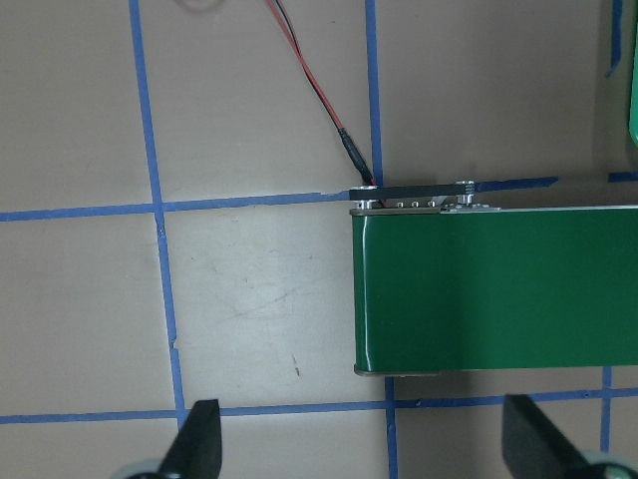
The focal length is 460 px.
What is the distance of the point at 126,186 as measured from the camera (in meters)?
0.50

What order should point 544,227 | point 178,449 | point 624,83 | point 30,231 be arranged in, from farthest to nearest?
point 30,231 → point 624,83 → point 544,227 → point 178,449

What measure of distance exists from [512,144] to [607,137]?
0.10m

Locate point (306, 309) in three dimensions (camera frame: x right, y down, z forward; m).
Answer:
(-0.017, 0.076, 0.511)

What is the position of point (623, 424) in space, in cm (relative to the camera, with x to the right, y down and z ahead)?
(33.9, 20.6, 51.7)

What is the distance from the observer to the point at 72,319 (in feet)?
1.71

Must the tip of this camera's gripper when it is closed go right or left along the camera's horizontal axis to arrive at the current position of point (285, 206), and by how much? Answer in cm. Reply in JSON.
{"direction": "left", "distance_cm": 5.1}

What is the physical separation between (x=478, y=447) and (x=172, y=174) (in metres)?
0.46

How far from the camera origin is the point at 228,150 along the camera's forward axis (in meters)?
0.49

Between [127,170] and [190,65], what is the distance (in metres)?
0.13

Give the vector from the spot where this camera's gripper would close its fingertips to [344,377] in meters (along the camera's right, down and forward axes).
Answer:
(0.013, 0.096, 0.360)

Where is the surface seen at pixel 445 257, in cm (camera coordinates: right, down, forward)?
(11.3, 1.5, 42.2)

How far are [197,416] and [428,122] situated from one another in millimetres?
412

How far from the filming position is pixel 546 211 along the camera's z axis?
41.4 centimetres

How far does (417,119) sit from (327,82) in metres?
0.10

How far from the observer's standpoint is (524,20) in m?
0.46

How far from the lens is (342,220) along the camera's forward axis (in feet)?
1.62

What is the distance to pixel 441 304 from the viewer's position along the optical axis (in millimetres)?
427

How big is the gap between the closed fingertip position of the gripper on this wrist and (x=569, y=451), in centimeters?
6.9

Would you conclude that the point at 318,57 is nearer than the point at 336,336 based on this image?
Yes

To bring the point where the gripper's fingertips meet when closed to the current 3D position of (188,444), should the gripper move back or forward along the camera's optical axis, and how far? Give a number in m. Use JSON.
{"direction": "back", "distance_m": 0.042}

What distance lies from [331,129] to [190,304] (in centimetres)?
24.6

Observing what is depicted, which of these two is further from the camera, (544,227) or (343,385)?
(343,385)

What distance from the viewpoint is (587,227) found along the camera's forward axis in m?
0.41

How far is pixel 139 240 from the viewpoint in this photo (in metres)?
0.51

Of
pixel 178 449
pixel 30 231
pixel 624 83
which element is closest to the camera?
pixel 178 449

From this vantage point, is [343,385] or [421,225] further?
[343,385]
